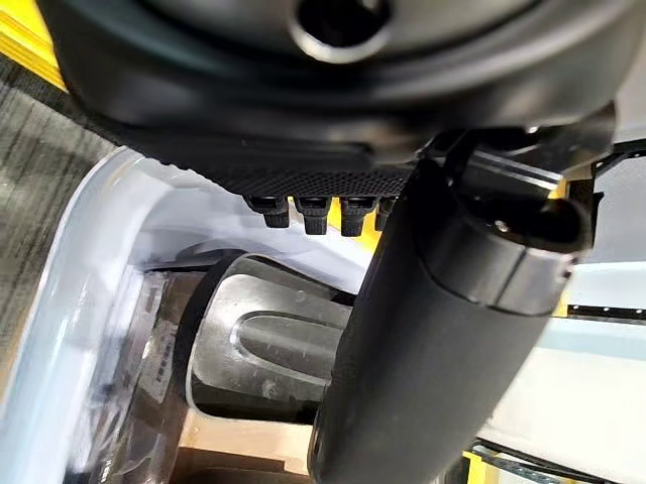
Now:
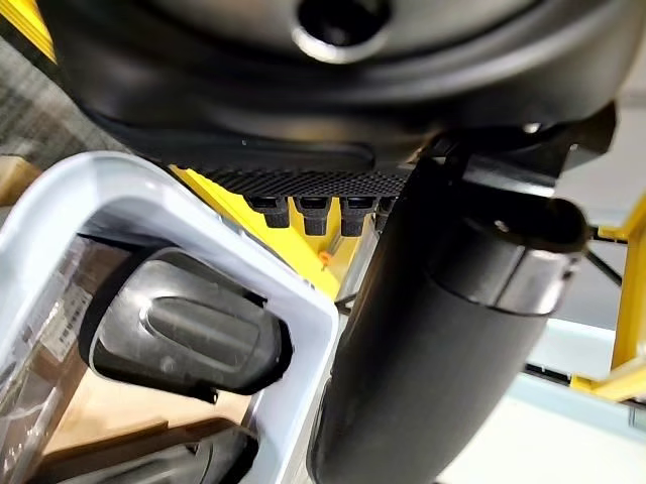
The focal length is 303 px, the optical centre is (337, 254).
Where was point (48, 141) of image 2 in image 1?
hidden
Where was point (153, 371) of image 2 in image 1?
[256, 400]
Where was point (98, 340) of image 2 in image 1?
[192, 373]
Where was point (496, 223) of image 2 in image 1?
on the gripper
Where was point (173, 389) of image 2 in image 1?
[279, 418]
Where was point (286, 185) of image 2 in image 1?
on the gripper
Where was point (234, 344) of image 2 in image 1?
[334, 356]
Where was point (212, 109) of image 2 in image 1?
on the gripper
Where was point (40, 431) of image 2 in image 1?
[153, 480]
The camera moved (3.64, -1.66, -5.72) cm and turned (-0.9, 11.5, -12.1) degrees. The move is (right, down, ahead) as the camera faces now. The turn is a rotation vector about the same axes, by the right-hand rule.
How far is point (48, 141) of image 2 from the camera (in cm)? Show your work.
In image 1: hidden, so can't triangulate
Estimated depth ≈ 49.1 cm
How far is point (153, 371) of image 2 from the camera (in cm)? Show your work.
In image 1: (256, 400)
Lens distortion: small
With the camera's turn undone = (256, 400) rotated by (0.9, -11.5, 12.1) degrees = (156, 378)
Parallax in y = 378 - 371 = 7 px, too small to triangulate
Estimated depth ≈ 30.7 cm
